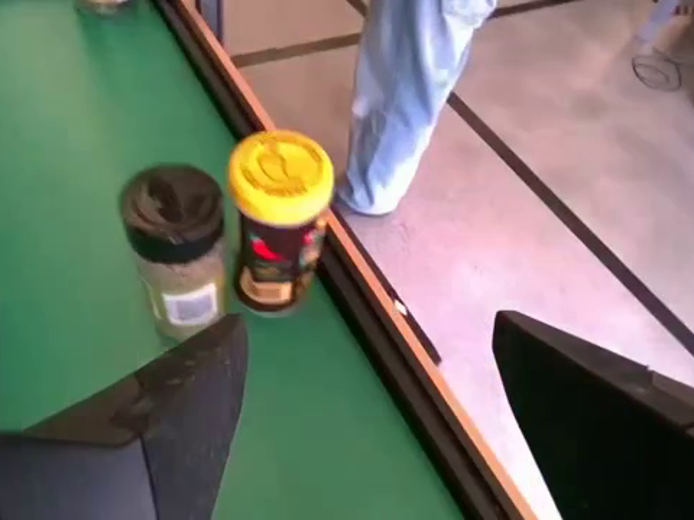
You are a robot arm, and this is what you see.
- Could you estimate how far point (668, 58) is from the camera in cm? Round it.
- approx. 253 cm
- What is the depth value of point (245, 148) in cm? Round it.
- approx. 23 cm
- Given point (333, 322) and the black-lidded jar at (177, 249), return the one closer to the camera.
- the black-lidded jar at (177, 249)
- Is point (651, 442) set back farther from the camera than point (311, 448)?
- no
